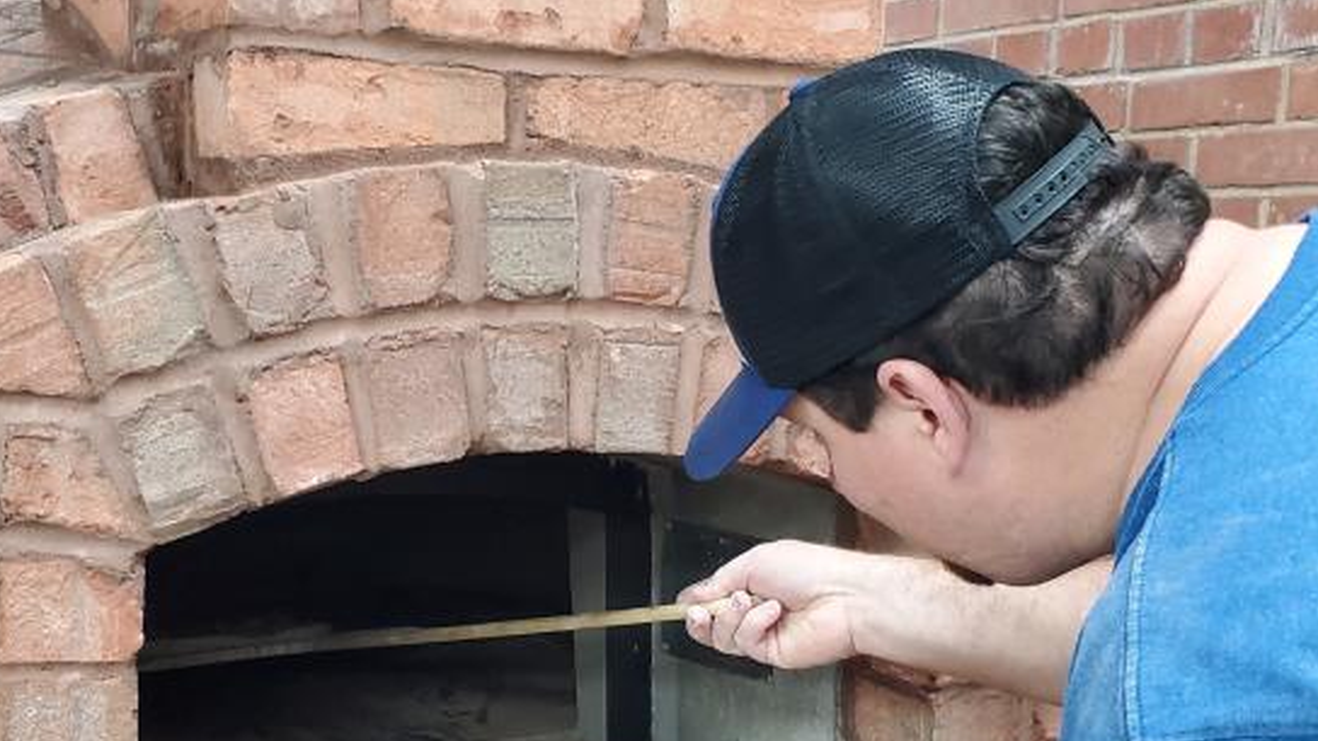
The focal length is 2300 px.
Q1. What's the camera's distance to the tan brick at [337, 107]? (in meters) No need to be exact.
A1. 1.3

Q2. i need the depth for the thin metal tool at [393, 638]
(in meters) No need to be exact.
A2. 1.5

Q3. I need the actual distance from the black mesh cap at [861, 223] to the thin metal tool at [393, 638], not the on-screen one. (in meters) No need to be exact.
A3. 0.5

